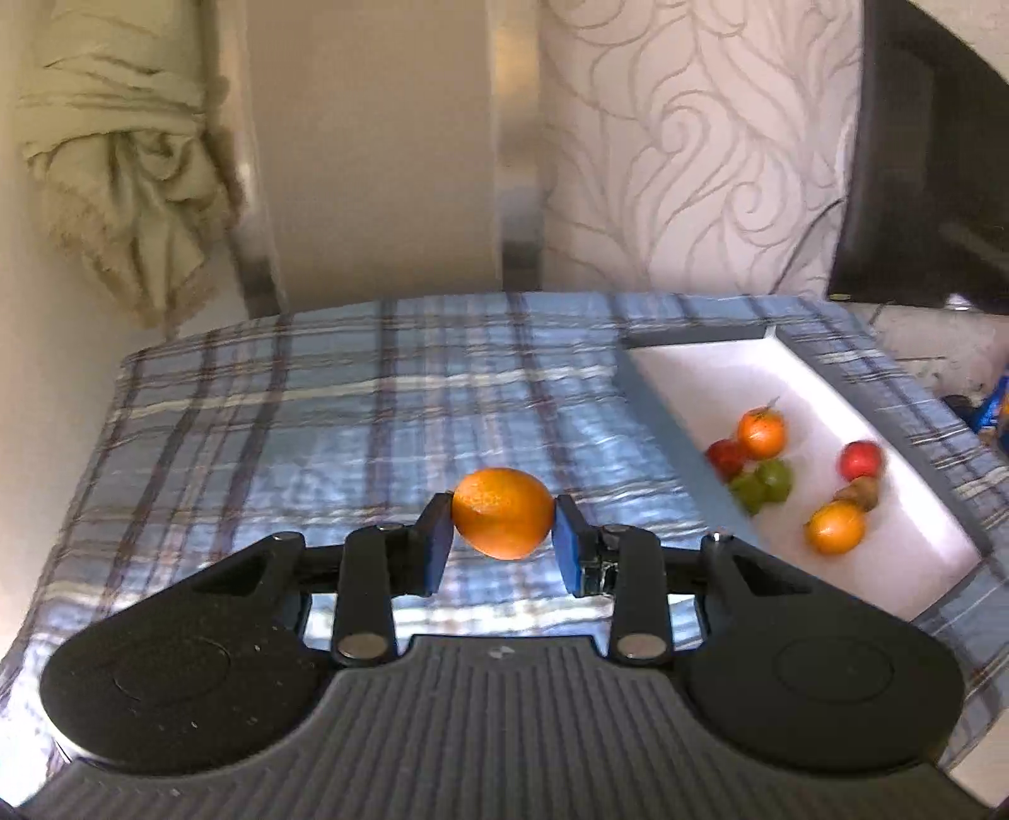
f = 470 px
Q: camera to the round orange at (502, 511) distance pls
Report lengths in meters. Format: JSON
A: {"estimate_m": 0.141}
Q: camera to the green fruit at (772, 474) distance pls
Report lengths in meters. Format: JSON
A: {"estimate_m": 0.261}
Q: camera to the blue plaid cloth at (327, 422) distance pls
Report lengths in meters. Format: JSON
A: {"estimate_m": 0.356}
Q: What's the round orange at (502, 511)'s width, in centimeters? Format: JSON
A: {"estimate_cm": 3.2}
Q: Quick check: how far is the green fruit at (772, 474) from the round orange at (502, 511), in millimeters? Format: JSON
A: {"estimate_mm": 209}
